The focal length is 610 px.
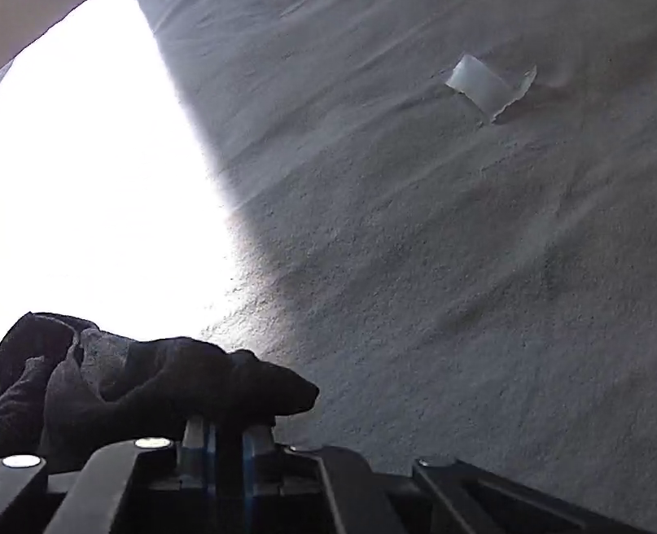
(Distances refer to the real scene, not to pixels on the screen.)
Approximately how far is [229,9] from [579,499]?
0.54 meters

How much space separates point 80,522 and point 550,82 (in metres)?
0.26

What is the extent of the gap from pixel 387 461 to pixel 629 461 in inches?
2.72

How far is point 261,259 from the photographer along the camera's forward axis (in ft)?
0.85

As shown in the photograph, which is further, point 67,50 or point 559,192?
point 67,50

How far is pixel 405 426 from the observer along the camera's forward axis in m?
0.17

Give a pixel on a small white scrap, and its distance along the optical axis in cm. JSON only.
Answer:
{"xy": [491, 85], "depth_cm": 25.9}

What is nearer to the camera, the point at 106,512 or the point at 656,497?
the point at 106,512

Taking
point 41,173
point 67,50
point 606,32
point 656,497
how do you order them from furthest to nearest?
point 67,50 > point 41,173 > point 606,32 > point 656,497

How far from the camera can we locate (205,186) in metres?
0.33

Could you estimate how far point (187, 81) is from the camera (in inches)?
17.80

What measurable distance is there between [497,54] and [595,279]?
152mm

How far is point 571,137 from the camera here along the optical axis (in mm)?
226

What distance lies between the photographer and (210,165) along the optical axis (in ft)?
1.12

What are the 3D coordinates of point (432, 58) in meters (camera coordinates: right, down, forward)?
(0.058, -0.110, 0.306)

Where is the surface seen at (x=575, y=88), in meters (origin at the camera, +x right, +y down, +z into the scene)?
(0.111, -0.077, 0.245)

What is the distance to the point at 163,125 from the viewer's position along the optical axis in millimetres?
415

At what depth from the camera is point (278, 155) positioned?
0.31 metres
